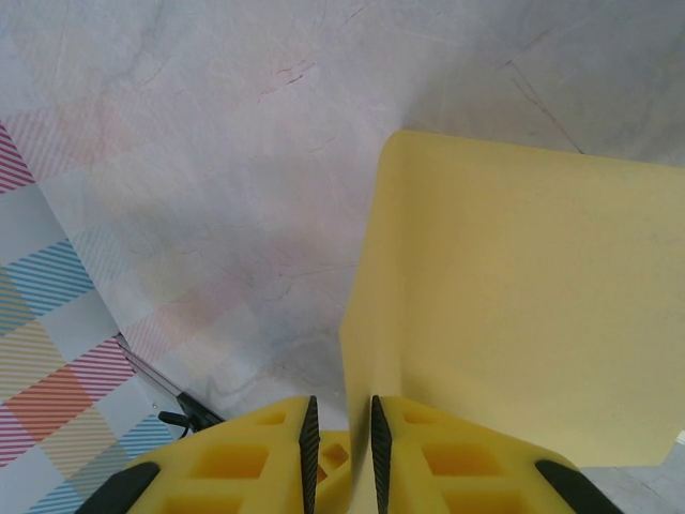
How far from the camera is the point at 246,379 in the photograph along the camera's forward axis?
357mm

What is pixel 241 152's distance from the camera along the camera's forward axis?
204 mm

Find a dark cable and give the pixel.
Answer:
[173, 416]

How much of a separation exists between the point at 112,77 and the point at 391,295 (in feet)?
0.724

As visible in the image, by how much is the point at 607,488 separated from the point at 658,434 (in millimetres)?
40

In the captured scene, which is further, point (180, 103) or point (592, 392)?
point (180, 103)

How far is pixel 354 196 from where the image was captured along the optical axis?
169 mm

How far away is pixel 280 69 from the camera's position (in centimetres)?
16.1

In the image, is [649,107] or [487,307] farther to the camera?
[487,307]

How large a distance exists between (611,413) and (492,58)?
11.9cm

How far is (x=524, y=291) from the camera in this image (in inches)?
5.29

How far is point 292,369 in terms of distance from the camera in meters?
0.287

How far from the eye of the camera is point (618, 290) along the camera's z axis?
117 millimetres

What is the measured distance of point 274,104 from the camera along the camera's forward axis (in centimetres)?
17.3

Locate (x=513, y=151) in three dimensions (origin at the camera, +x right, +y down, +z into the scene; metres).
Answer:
(0.050, -0.030, 0.118)

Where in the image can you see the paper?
(514, 301)

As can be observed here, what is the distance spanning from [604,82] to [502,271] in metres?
0.060

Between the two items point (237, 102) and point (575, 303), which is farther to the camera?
point (237, 102)

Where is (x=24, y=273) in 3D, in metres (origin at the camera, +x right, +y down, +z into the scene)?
(-0.427, 0.021, 0.568)
